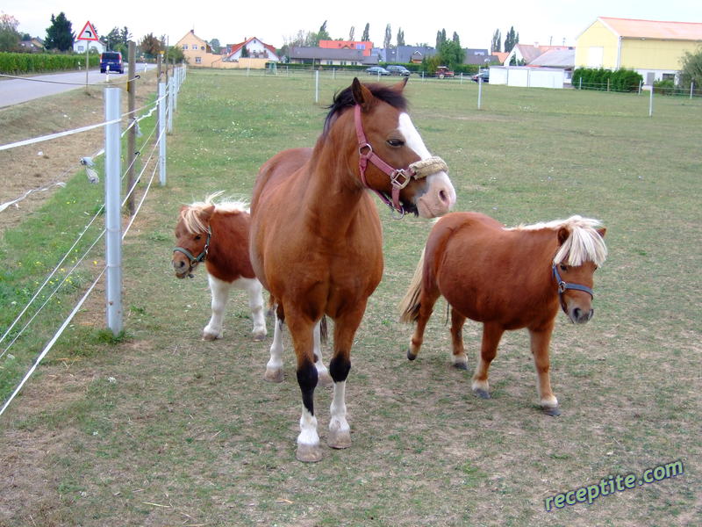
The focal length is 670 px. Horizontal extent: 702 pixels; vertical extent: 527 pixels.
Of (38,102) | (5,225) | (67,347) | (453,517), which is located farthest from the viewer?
(38,102)

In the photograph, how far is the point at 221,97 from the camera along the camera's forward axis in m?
32.6

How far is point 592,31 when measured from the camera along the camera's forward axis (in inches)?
2815

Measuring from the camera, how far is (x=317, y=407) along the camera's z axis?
451cm

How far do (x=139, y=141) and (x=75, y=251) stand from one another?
990 cm

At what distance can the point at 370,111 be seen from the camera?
3.35 meters

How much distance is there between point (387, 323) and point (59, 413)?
9.63ft

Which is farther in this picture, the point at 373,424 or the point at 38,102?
the point at 38,102

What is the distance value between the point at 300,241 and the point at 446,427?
5.11ft

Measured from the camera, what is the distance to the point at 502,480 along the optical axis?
143 inches

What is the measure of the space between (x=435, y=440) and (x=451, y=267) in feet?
4.30

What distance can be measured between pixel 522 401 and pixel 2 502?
3209 millimetres

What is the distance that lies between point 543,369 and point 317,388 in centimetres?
157

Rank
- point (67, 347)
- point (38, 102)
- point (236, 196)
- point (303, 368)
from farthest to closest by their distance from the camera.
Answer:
point (38, 102)
point (236, 196)
point (67, 347)
point (303, 368)

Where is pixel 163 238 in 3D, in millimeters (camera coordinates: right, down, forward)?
(-2360, -315, 8445)

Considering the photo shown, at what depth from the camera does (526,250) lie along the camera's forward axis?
4.47 m

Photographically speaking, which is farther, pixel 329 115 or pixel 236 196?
pixel 236 196

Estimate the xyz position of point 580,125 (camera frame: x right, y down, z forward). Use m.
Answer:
(8.48, -5.11, 24.78)

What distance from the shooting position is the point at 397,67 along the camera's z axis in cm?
7444

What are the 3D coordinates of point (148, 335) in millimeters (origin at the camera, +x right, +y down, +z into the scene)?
(-1681, 594, 5570)

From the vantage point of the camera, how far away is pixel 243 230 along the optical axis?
18.8ft

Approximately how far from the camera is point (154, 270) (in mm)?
7242

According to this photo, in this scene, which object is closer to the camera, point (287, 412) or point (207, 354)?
point (287, 412)
